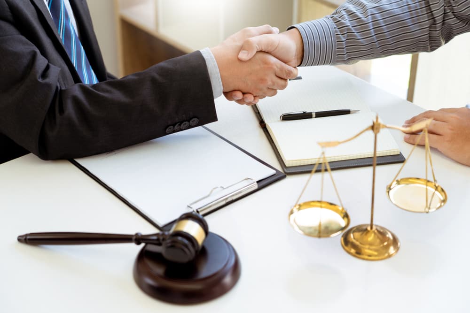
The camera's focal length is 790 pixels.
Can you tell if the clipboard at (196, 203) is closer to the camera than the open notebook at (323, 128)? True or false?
True
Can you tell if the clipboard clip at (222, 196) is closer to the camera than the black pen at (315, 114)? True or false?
True
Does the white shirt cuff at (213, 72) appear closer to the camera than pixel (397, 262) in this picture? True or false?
False
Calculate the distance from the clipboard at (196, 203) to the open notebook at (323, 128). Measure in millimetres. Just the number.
292
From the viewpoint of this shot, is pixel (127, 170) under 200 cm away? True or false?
True
